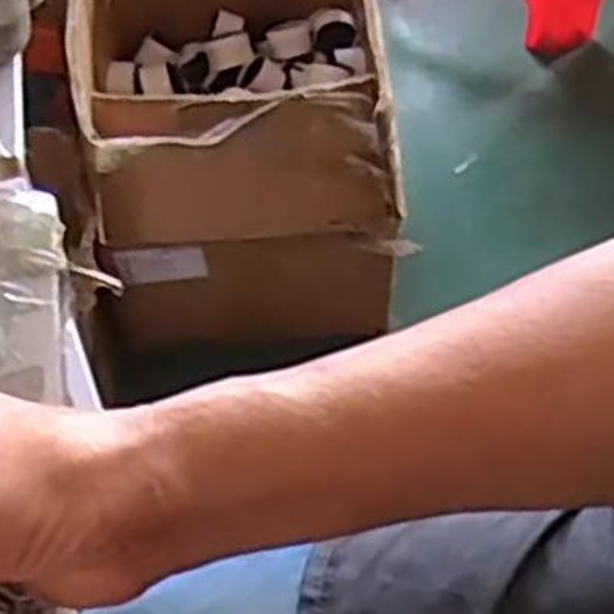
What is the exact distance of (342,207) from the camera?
109.5cm

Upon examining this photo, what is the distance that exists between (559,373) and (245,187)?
2.515ft

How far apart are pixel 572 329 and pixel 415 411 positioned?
0.190 feet

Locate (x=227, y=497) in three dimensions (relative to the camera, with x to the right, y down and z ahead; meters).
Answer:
(-0.024, 0.058, 0.330)

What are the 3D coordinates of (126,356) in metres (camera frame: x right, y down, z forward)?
(-0.211, 0.057, 1.234)

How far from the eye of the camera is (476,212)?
1417mm

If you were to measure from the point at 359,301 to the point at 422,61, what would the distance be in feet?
1.841

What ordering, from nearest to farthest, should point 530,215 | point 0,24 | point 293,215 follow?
point 0,24 < point 293,215 < point 530,215

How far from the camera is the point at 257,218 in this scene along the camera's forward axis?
1.105 metres

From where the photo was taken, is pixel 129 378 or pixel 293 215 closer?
pixel 293 215

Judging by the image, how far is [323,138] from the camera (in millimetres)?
1042

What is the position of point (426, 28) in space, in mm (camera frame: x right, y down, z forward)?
(182, -421, 1592)

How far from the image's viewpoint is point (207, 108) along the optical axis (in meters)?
0.994

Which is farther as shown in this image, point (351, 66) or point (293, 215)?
point (351, 66)

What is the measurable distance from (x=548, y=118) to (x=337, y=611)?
3.642 feet

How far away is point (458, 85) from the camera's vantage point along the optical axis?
62.52 inches

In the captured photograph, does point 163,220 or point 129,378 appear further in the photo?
point 129,378

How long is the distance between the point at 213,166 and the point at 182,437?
763mm

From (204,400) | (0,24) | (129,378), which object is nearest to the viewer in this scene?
(204,400)

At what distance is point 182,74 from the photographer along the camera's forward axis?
1.398m

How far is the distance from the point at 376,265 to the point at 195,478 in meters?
0.830

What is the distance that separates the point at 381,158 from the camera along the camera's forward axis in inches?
39.94

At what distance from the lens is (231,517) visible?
0.335 m
